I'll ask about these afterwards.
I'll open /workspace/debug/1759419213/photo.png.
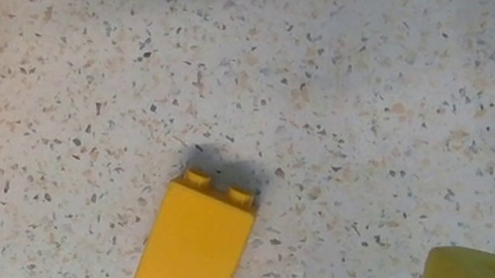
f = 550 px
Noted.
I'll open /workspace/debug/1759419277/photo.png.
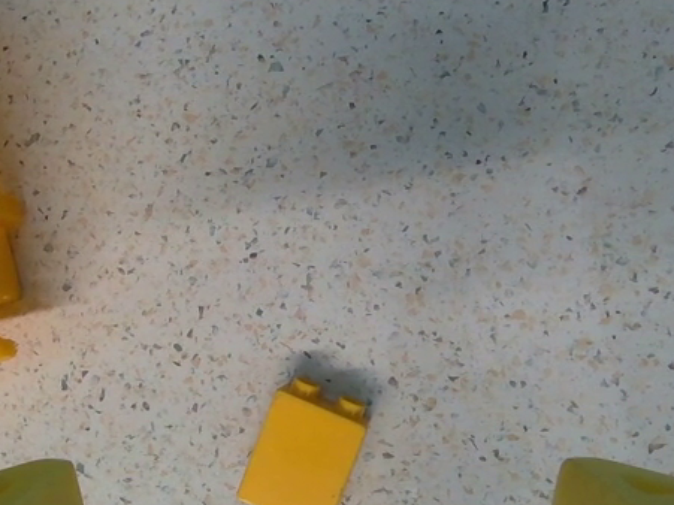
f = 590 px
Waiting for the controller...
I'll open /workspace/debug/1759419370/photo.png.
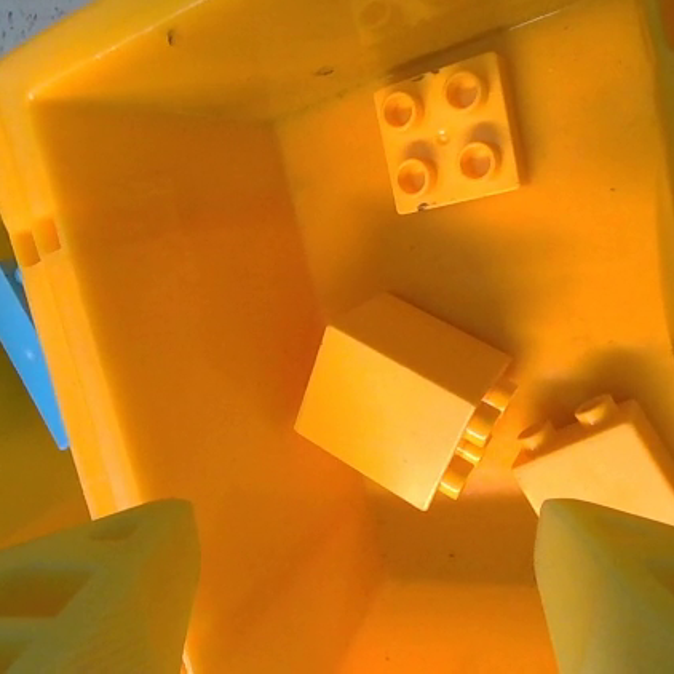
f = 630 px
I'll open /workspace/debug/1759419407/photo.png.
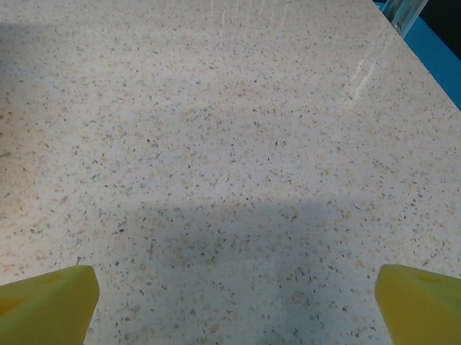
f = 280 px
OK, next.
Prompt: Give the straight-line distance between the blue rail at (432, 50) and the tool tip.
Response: 44.0 cm

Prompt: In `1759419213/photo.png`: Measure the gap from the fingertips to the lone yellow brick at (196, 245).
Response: 9.4 cm

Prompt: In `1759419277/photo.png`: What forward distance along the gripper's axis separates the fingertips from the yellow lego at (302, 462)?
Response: 7.2 cm

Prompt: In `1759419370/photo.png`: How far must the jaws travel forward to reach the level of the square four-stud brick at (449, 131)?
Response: 8.1 cm

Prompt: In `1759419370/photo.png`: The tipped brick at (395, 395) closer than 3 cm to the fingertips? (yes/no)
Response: No

